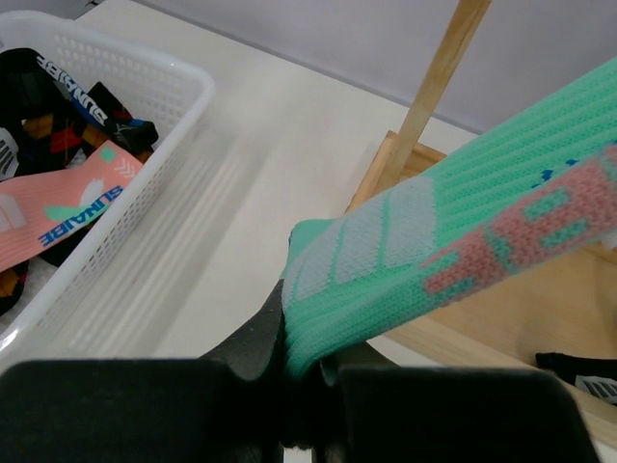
Input: What's the z-distance of the spot at <245, 35> from the camera? Roughly is fine.
Output: Somewhere near 643 millimeters.
Input: How far is the spot at <138, 308> from where the picture was taken? Roughly is fine.
Output: It's roughly 373 millimeters from the lens.
Input: Tell me the distance between the spot at <245, 35> and the spot at <449, 133>. Roughly is fine.
Output: About 380 millimeters, straight-line.
